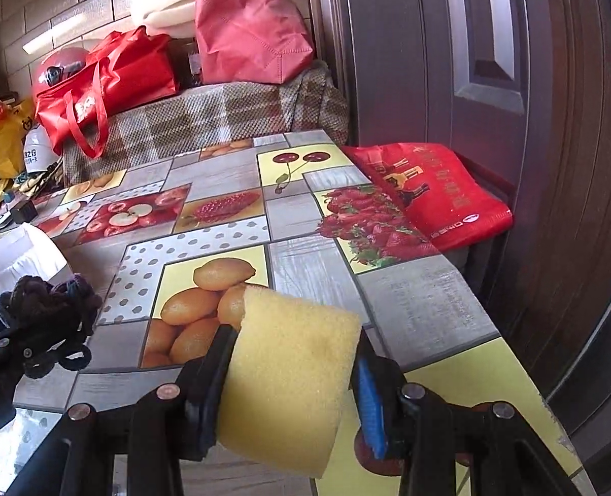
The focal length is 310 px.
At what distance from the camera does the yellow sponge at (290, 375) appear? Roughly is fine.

It's roughly 9 centimeters from the lens.

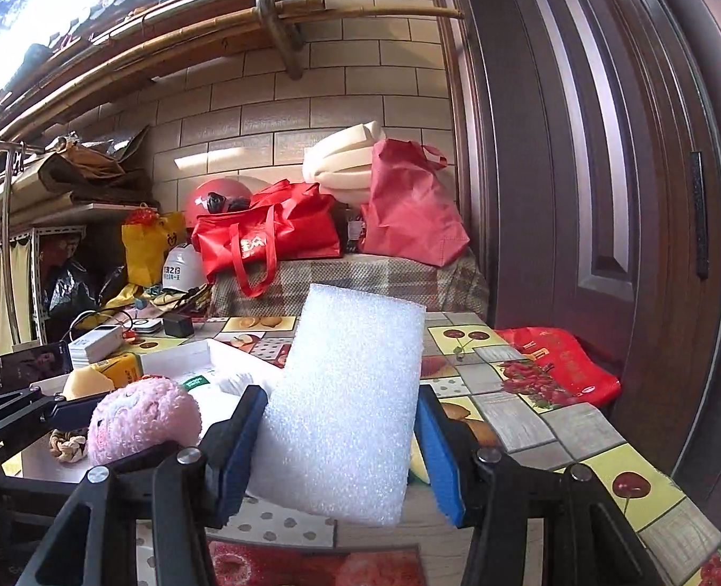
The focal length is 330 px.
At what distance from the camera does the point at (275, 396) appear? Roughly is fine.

It's roughly 11 centimeters from the lens.

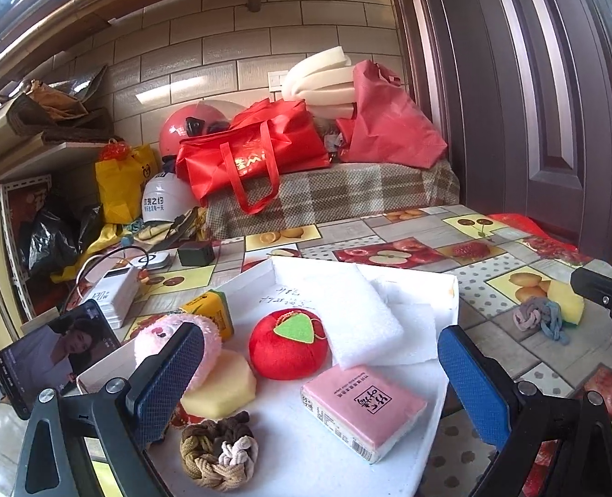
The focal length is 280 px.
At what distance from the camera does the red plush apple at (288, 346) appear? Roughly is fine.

It's roughly 20 centimeters from the lens.

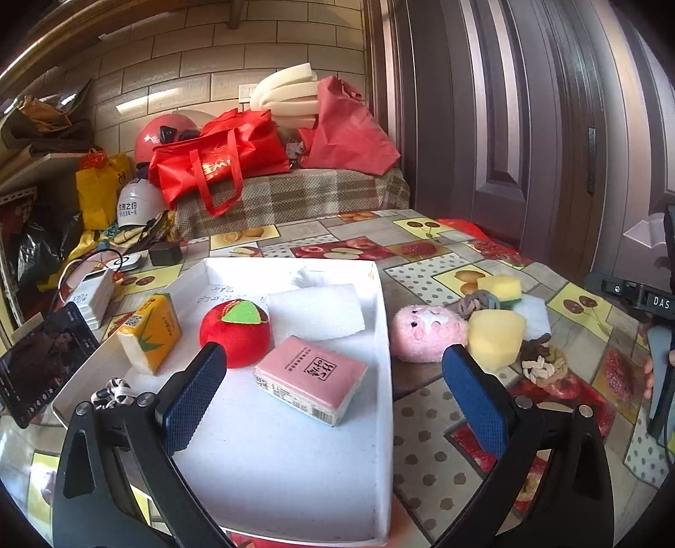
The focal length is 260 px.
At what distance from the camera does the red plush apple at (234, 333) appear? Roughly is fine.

It's roughly 19 centimeters from the lens.

